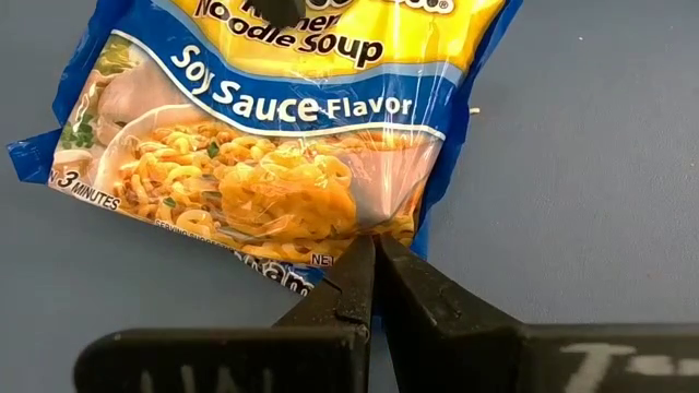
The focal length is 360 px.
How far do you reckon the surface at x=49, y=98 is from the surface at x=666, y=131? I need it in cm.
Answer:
25.3 cm
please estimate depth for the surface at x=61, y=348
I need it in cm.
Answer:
10.3 cm
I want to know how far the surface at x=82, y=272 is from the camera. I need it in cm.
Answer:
11.4 cm
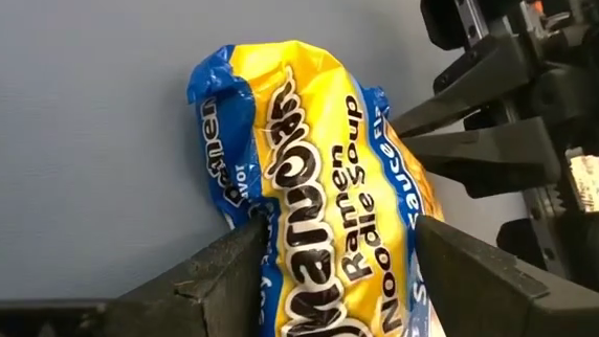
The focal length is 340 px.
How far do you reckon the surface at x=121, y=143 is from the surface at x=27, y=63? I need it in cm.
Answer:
2.6 cm
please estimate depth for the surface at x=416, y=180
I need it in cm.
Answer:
11.7 cm
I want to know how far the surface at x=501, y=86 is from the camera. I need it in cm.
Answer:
15.2 cm
